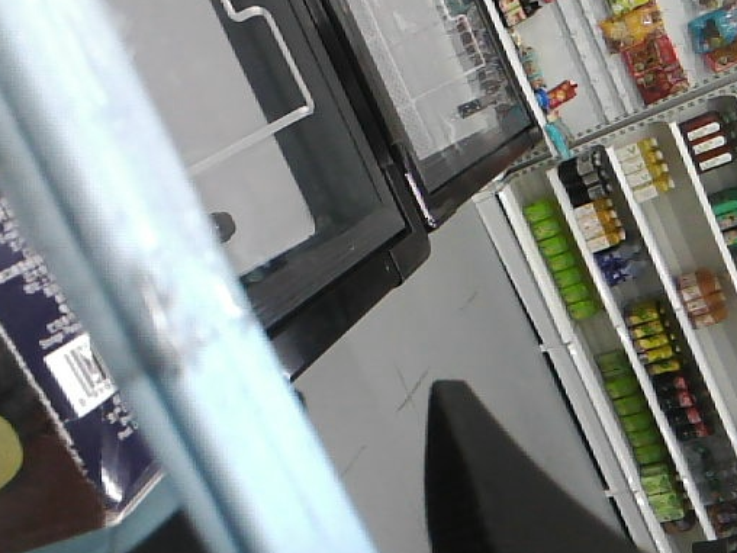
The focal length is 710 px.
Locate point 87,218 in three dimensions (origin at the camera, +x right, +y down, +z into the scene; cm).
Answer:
(-2.4, -0.5, 6.1)

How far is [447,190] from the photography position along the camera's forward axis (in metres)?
0.919

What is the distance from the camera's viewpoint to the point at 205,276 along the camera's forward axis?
2.66 inches

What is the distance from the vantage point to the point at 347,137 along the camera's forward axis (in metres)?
0.743

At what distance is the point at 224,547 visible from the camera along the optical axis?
0.065 m

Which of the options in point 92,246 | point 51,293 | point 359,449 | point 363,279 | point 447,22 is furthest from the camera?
point 359,449

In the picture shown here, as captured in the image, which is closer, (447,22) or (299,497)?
(299,497)

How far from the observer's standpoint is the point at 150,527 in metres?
0.207

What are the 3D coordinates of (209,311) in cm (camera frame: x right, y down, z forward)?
(-1.5, 0.3, 6.7)

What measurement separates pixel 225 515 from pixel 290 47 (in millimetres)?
727

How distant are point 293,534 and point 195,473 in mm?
11

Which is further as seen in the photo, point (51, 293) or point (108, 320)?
point (51, 293)

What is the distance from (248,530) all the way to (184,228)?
0.092ft

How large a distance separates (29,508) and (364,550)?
0.584ft

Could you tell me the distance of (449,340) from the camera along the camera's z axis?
2866 millimetres

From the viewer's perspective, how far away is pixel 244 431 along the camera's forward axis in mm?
67

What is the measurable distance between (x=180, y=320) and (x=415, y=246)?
703 millimetres

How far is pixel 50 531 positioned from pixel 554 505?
18.5 centimetres

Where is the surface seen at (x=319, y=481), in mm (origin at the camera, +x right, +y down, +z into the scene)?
(-5, 20, 71)

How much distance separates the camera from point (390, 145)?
801 millimetres

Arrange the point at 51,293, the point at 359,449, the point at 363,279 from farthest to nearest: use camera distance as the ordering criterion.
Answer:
the point at 359,449, the point at 363,279, the point at 51,293

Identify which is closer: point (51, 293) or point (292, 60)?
point (51, 293)

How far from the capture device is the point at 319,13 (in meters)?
0.780
